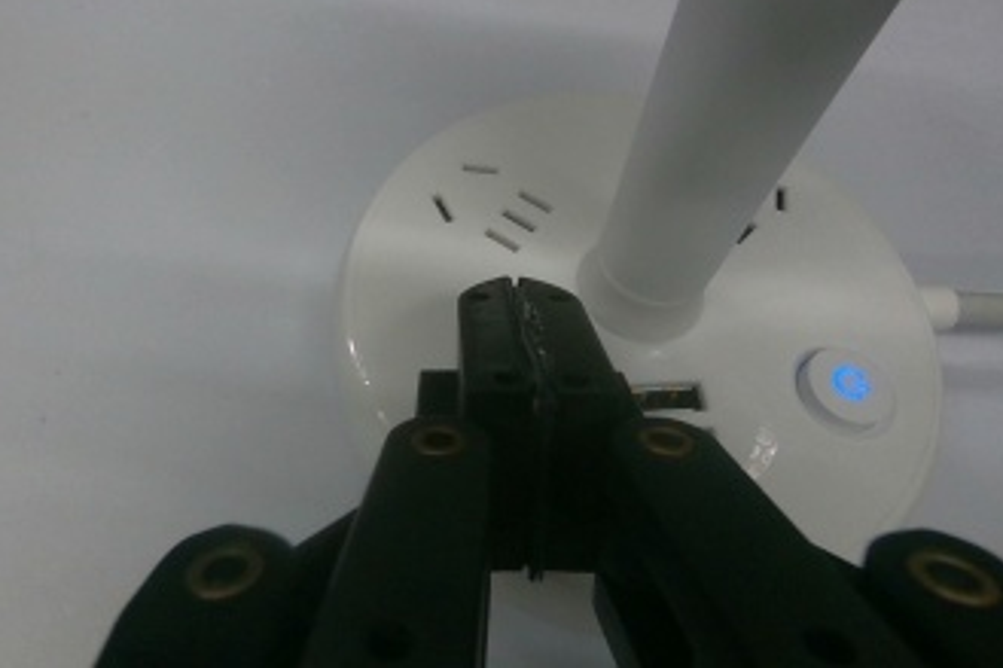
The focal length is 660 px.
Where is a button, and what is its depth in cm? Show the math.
Position in the image: (845, 388)
Edge pixels: (801, 367), (891, 412)
Size in pixels = sqrt((891 - 801)**2 + (412 - 367)**2) = 101 px
True size ~ 1.7 cm
Depth = focal length * true size / size in pixels = 660 * 1.7 / 101 = 11.1 cm
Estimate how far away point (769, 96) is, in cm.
7.6
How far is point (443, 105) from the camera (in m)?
0.199
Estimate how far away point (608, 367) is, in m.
0.084
